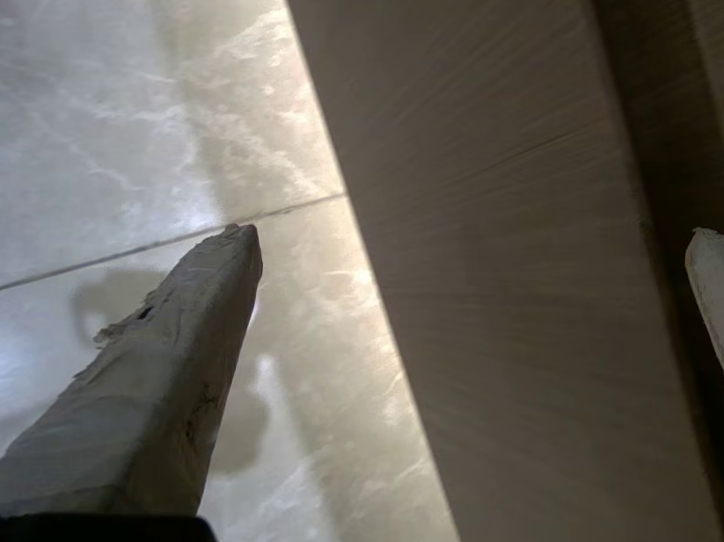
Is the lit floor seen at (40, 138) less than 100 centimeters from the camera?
yes

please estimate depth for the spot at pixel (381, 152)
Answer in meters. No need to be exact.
The spot at pixel (381, 152) sits about 0.32 meters away.

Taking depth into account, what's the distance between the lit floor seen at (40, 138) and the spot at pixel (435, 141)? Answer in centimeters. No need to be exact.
About 41 centimeters, straight-line.

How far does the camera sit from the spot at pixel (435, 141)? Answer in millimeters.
It's roughly 264 millimeters from the lens.

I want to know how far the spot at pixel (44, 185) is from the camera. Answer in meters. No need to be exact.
Approximately 0.53 meters.

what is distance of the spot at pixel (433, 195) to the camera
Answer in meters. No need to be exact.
It's about 0.28 meters away.

